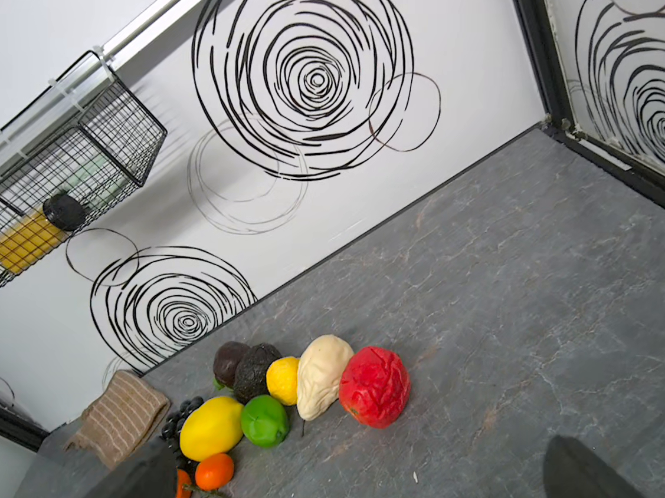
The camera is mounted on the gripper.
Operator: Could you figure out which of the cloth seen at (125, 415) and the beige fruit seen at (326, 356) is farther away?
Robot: the cloth
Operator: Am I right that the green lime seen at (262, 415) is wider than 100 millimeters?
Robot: no
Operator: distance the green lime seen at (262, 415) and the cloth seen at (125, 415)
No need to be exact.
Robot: 39 centimeters
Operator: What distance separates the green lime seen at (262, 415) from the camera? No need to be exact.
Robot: 47 centimeters
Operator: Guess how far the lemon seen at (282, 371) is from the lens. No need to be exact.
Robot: 49 centimeters
